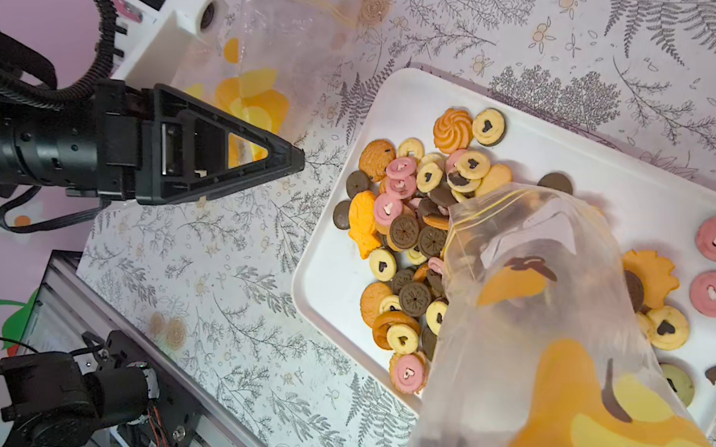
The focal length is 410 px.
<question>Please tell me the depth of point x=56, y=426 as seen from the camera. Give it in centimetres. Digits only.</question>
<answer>47.2</answer>
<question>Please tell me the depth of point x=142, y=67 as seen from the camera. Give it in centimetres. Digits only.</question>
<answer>28.3</answer>
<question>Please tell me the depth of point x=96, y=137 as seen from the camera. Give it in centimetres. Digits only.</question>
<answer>27.3</answer>
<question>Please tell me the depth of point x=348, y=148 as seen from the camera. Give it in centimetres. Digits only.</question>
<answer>46.5</answer>
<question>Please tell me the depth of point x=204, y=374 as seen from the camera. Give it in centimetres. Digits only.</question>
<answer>54.1</answer>
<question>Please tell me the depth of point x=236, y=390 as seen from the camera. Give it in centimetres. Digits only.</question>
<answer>50.7</answer>
